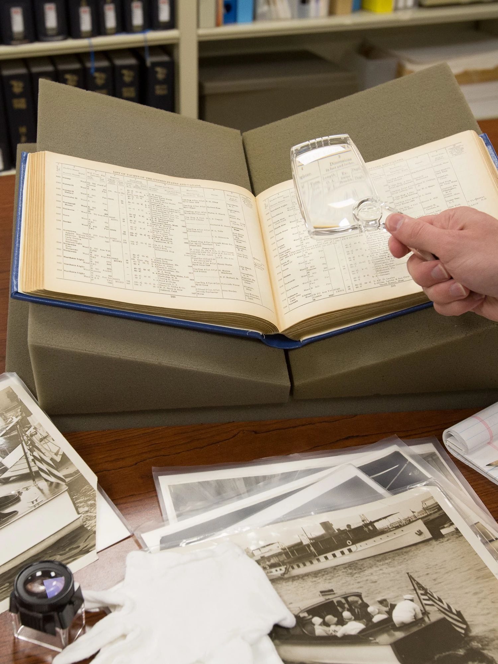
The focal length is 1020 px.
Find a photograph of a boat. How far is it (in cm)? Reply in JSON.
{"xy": [341, 545], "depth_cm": 75.5}
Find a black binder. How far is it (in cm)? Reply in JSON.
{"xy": [157, 79], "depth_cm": 182.3}
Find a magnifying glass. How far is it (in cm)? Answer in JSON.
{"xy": [337, 189], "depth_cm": 88.1}
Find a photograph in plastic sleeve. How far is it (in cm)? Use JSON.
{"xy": [282, 468], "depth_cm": 82.5}
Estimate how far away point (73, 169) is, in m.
0.909
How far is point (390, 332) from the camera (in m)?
0.879
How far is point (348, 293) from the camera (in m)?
0.883
